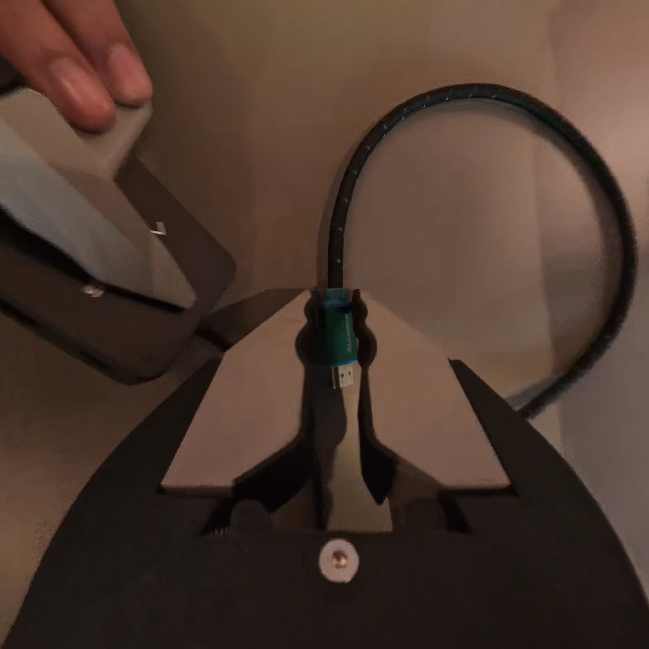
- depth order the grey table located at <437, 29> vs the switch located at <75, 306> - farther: The grey table.
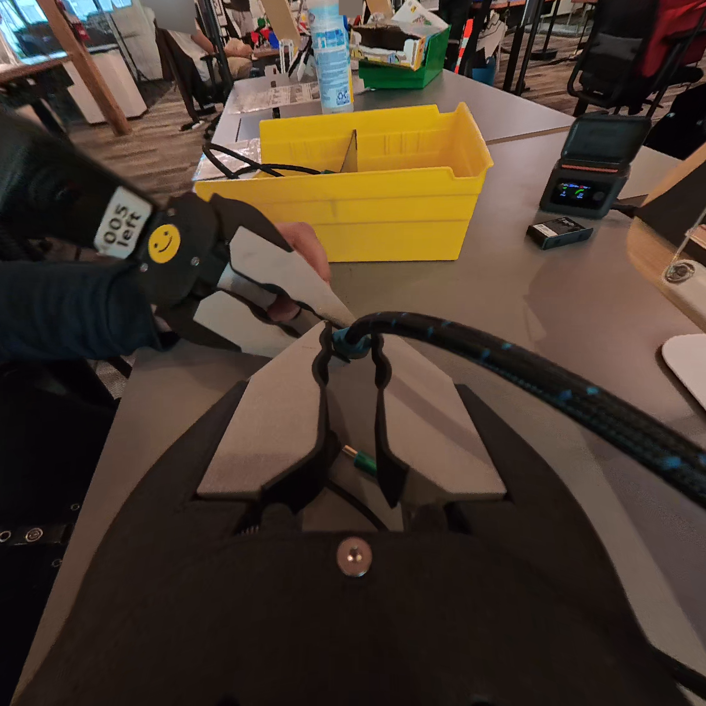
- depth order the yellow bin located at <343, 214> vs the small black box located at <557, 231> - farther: The small black box.
